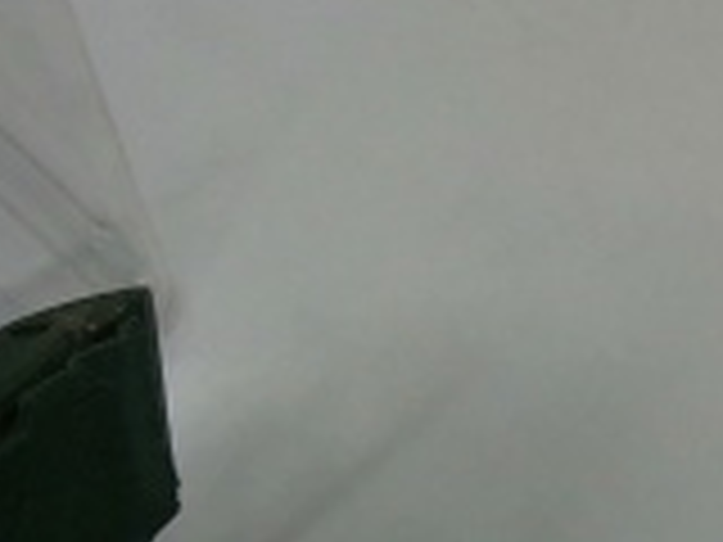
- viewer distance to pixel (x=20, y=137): 7.6 in
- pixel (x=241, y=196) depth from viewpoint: 7.2 in
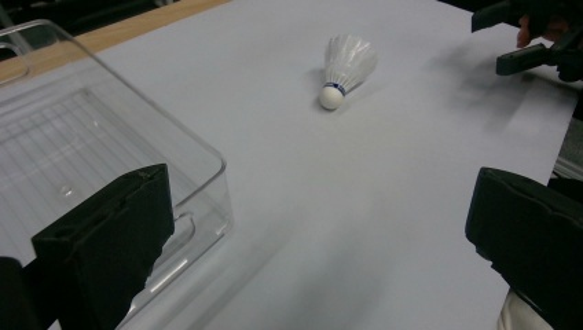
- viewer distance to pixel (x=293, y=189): 10.5 in
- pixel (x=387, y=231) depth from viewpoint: 9.7 in
